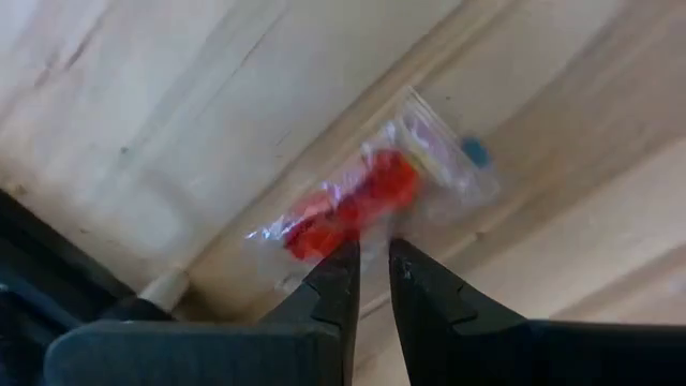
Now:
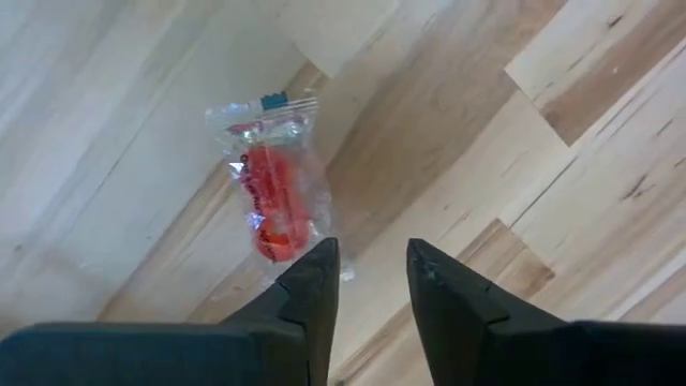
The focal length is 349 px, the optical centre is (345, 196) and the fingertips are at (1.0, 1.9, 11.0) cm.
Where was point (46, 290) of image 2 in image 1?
[145, 213]
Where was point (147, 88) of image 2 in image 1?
out of view
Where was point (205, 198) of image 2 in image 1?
[358, 116]
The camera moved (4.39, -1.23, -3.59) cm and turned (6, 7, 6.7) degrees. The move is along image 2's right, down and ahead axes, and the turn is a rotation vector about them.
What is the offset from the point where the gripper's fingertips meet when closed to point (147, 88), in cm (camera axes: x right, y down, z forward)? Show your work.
In image 1: out of view, so can't triangulate
Depth ~ 12.1 cm
Right of the camera = (x - centre x) * depth / focal length = (147 - 345) * 12.1 / 349 = -6.9 cm
Down from the camera = (y - centre y) * depth / focal length = (88 - 196) * 12.1 / 349 = -3.7 cm
Offset = (right, down, depth) - fingertips = (-6.9, -3.7, 12.1) - (1.0, 1.9, 11.0) = (-7.9, -5.6, 1.1) cm
Between the fingers? no
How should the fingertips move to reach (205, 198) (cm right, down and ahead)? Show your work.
In image 1: (358, 116)
Lens distortion: small
Without the rotation = (358, 116) rotated by (-6, -7, -6.7) degrees = (308, 155)
Parallax in x = 308 - 205 = 103 px
Pixels from centre = 308 - 345 = -37 px
Depth = (focal length * move right - pixels from centre * move ahead) / parallax = (349 * 4.39 - (-37) * (-3.59)) / 103 = (1532.11 - 132.83) / 103 = 1399.28 / 103 = 13.6 cm
Right of the camera = (x - centre x) * depth / focal length = (205 - 345) * 13.6 / 349 = -5.5 cm
Down from the camera = (y - centre y) * depth / focal length = (198 - 196) * 13.6 / 349 = 0.1 cm
Offset = (right, down, depth) - fingertips = (-5.5, 0.1, 13.6) - (1.0, 1.9, 11.0) = (-6.5, -1.8, 2.6) cm
Between the fingers? no
